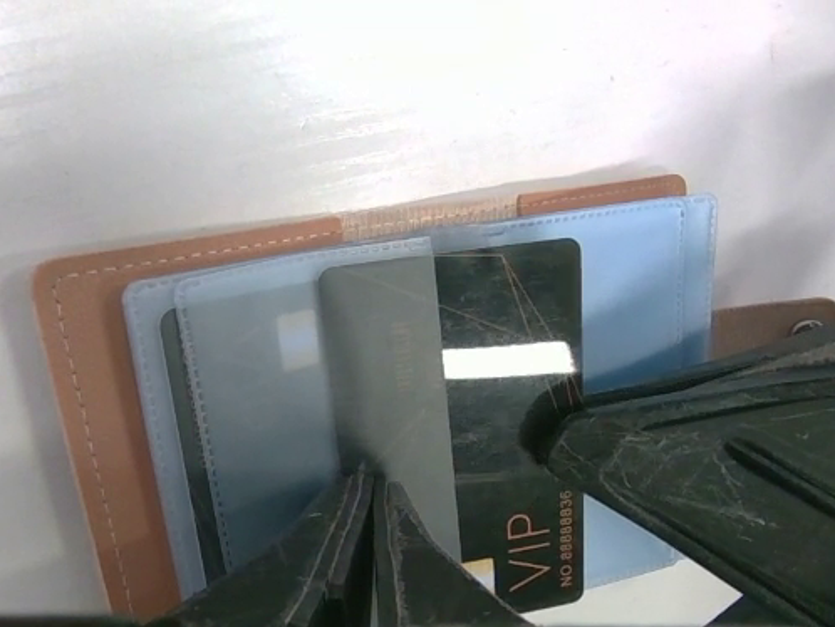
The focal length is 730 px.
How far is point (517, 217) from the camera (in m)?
0.153
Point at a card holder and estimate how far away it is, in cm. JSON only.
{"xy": [82, 419], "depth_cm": 12.5}
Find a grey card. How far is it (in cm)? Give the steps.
Position in the image: (393, 369)
Edge pixels: (335, 418), (448, 406)
Size in the image = √((448 - 335)² + (418 - 406)²) = 114 px
Physical size ≈ 2.4 cm
Depth = focal length · physical size / size in the image = 730 · 2.4 / 114 = 15.4 cm
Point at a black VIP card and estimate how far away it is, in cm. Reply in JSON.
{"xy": [505, 294], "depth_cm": 15.1}
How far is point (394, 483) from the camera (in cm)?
14.3
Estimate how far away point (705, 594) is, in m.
0.253
